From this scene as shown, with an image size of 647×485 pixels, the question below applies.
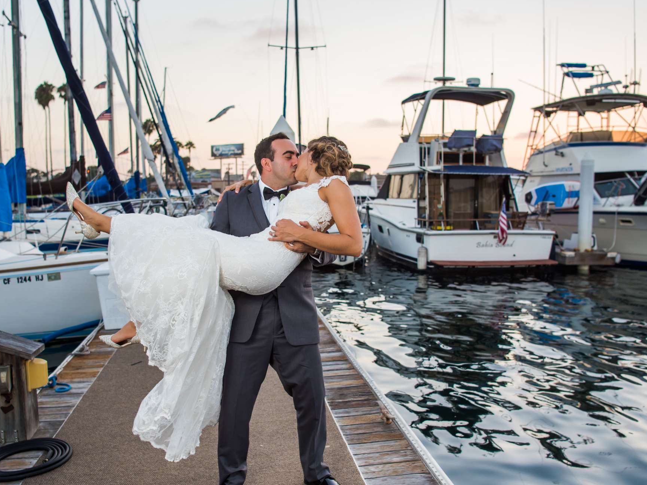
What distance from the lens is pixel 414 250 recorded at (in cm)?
1609

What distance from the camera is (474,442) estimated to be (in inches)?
203

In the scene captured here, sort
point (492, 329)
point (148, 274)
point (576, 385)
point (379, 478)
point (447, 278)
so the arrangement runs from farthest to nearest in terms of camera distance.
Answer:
1. point (447, 278)
2. point (492, 329)
3. point (576, 385)
4. point (379, 478)
5. point (148, 274)

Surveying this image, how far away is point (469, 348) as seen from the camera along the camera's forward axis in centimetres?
832

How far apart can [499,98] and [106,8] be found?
1399 centimetres

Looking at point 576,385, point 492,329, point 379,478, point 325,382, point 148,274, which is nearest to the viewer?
point 148,274

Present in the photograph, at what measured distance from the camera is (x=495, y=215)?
17.2 meters

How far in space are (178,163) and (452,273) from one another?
28.0ft

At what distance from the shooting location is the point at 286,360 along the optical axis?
9.14ft

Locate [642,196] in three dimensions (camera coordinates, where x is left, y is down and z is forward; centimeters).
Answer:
(-950, -137, 1702)

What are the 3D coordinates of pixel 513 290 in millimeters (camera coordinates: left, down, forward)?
(-4506, 1141, 13293)

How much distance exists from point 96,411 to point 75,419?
199 mm

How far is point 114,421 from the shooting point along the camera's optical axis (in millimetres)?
4070

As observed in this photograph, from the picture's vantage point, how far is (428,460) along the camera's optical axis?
11.0 feet

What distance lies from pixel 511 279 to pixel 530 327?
18.2 feet

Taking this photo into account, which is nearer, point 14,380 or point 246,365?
point 246,365

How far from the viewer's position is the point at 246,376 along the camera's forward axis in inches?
109

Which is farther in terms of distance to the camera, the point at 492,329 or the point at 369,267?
the point at 369,267

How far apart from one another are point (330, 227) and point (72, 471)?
2.17 meters

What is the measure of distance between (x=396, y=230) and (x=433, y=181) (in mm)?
1917

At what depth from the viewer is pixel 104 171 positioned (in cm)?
1211

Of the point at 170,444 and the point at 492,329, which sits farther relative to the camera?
the point at 492,329

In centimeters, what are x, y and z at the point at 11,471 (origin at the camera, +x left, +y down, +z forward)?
(184, 135, 314)
